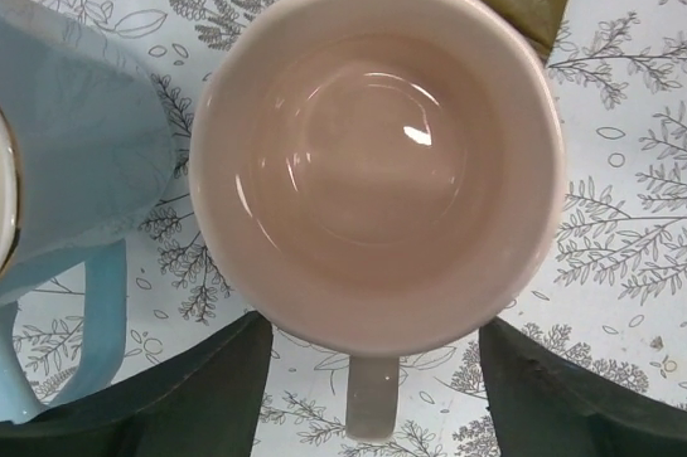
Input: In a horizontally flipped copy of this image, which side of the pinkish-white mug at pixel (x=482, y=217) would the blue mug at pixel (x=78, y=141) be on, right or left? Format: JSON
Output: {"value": "right"}
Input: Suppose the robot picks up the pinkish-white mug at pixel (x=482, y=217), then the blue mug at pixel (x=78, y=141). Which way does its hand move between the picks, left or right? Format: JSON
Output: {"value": "left"}
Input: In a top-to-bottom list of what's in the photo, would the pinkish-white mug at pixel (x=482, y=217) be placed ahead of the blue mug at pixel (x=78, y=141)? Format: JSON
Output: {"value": "no"}
